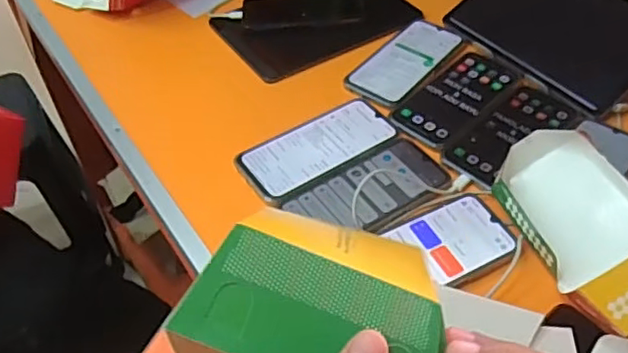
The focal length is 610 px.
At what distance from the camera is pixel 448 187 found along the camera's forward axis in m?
0.62

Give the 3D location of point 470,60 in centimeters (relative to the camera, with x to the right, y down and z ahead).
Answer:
(19.6, -14.5, 74.8)

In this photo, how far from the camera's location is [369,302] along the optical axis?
0.794 ft

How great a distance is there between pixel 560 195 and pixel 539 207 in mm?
22

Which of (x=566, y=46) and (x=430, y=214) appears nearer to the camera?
(x=430, y=214)

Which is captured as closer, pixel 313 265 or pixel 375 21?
pixel 313 265

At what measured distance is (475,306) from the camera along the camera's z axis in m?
0.49

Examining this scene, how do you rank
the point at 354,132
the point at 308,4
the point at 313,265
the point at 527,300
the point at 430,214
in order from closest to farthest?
the point at 313,265 → the point at 527,300 → the point at 430,214 → the point at 354,132 → the point at 308,4

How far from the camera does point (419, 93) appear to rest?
716 millimetres

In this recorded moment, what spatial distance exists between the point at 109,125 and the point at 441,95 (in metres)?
0.38

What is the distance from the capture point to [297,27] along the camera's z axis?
81.6 centimetres

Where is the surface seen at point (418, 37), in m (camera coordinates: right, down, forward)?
(0.137, -0.182, 0.788)

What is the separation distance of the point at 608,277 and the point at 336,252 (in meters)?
0.27

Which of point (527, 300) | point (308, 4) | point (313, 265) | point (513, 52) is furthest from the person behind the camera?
point (308, 4)

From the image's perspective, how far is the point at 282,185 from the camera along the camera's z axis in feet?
2.05

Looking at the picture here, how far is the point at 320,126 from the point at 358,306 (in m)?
0.45

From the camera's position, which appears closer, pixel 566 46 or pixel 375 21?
pixel 566 46

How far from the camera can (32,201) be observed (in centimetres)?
136.5

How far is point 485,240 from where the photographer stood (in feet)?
1.85

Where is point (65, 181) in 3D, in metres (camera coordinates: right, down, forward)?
(-0.576, 0.010, 1.463)

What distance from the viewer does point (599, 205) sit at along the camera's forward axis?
0.54 metres

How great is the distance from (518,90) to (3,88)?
3.838 feet

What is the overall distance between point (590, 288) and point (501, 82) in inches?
13.58
